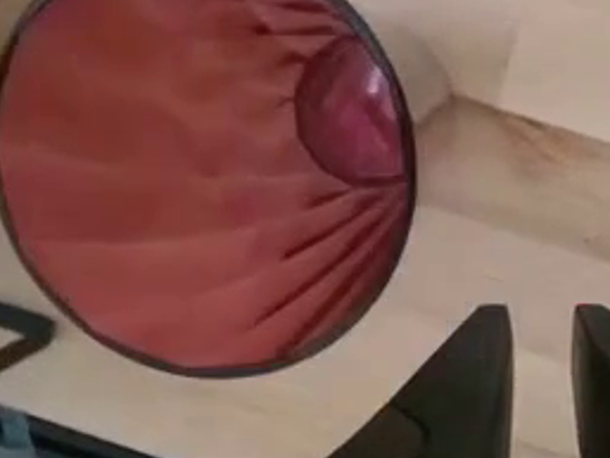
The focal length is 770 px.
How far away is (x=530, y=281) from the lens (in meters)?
0.298

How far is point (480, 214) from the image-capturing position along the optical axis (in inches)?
11.76

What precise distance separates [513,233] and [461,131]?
1.78 inches

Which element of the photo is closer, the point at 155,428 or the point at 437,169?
the point at 437,169

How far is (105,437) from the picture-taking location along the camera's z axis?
374 millimetres

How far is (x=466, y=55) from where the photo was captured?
28.6 cm

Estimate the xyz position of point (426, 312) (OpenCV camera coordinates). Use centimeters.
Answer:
(5.0, 3.4, 31.5)

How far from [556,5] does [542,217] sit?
0.081 meters

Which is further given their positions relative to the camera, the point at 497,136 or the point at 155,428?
the point at 155,428

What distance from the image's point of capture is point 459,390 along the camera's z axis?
0.251 feet

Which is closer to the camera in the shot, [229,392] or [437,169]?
[437,169]

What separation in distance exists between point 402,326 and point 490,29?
125 mm

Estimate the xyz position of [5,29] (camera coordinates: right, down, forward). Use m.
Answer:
(-0.119, -0.082, 0.346)

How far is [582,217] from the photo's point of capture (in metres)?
0.285

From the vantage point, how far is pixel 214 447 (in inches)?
14.10

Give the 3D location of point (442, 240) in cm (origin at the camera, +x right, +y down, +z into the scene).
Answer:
(5.5, 0.5, 30.6)

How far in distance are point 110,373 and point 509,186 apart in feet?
0.636

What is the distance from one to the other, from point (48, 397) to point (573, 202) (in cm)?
24.8

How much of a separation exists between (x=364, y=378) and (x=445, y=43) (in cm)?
14.2

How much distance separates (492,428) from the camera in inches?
2.72

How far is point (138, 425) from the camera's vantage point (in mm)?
368
